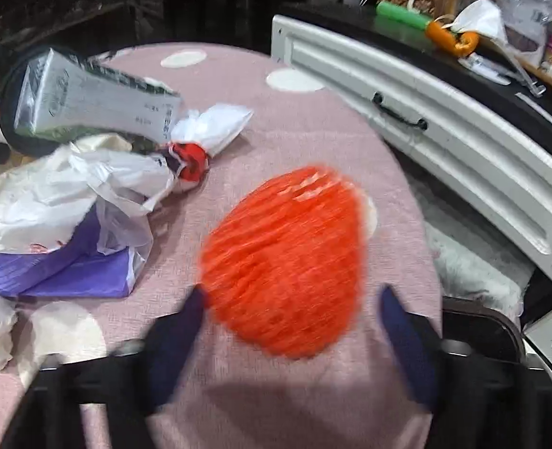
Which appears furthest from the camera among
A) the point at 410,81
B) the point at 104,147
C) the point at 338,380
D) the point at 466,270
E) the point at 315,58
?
the point at 315,58

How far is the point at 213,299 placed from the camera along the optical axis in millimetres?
122

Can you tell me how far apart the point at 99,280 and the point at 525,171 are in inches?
18.45

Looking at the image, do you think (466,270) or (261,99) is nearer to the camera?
(261,99)

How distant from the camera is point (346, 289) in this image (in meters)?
0.121

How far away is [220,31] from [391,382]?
1397mm

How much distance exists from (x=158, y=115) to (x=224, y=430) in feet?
0.648

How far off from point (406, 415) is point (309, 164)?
0.178m

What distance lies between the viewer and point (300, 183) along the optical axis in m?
0.135

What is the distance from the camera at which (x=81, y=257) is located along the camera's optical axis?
13.5 cm

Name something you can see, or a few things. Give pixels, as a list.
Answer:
- orange net (287, 260)

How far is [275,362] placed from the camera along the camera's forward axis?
12.8 cm

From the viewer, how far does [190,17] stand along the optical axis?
1014 mm

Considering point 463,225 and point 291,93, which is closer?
point 291,93

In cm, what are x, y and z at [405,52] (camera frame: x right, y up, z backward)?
(20.4, 27.4, -37.8)

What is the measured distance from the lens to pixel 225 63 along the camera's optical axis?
1.168 ft

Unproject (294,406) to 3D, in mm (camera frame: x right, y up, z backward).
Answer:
(7, -82, -115)

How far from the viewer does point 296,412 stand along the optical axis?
11.3 cm
